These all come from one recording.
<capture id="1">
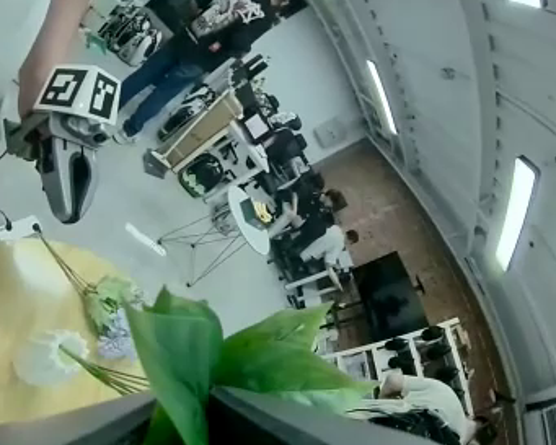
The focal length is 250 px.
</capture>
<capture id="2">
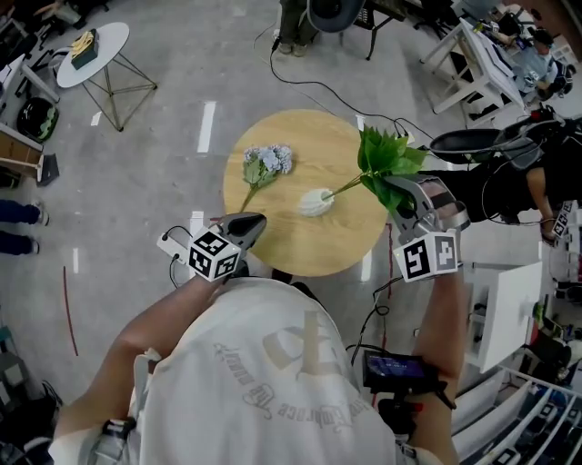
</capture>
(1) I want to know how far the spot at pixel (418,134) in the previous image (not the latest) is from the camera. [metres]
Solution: About 3.90 m.
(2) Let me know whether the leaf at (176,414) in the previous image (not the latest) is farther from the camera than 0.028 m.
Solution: Yes.
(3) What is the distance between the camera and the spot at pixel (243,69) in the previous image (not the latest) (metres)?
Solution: About 3.23 m.
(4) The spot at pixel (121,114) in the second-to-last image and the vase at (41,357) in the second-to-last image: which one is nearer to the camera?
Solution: The vase at (41,357) in the second-to-last image.
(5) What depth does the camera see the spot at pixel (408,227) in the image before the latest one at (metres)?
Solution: About 4.04 m.
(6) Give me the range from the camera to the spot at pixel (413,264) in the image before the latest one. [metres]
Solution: About 3.60 m.
